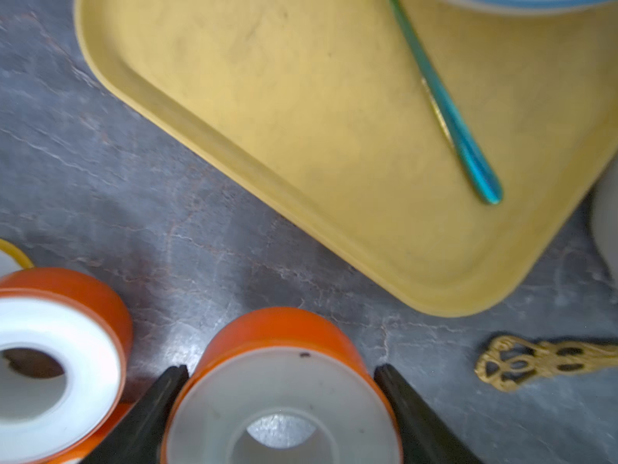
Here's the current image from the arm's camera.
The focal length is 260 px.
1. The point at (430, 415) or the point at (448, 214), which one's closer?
the point at (430, 415)
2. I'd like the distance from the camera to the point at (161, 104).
11.2 cm
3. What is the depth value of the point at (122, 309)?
11.7 cm
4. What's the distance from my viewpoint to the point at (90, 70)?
11.4 cm
